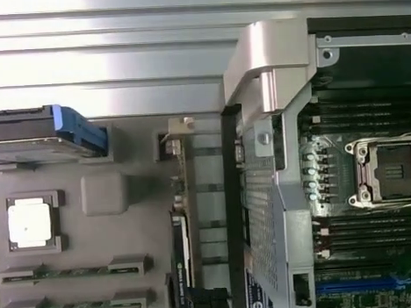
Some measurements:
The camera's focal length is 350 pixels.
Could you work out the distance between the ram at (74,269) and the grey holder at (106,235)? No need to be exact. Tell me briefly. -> About 47 mm, straight-line.
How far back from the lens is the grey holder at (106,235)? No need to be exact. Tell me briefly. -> Its depth is about 359 mm.
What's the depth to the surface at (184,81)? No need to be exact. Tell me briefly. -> Depth: 388 mm.
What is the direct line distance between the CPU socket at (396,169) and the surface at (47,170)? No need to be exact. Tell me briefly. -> Roughly 370 mm in a straight line.
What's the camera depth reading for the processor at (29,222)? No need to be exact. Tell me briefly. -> 342 mm.
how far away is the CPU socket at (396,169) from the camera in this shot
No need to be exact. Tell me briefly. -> I'd say 372 mm.
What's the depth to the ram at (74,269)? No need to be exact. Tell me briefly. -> 350 mm or so.
